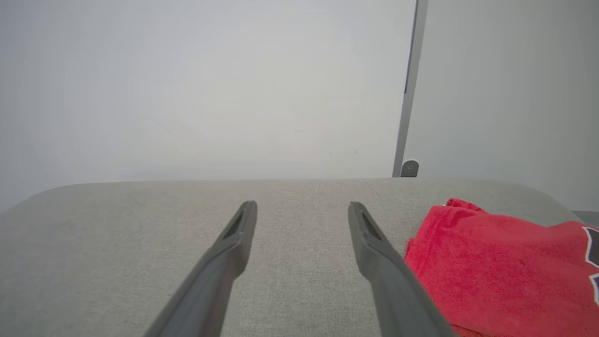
<question>What's the depth of pixel (x=460, y=57) in this frame? Tell me briefly.</question>
<answer>Roughly 47.3 cm.</answer>
<question>Looking from the camera, how much further away is pixel (x=292, y=53) than pixel (x=121, y=246)? Tell me briefly.</question>
<answer>Looks like 19.1 cm.</answer>
<question>Can you tell if pixel (x=365, y=69) is closer to the camera than pixel (x=135, y=320)?</question>
<answer>no</answer>
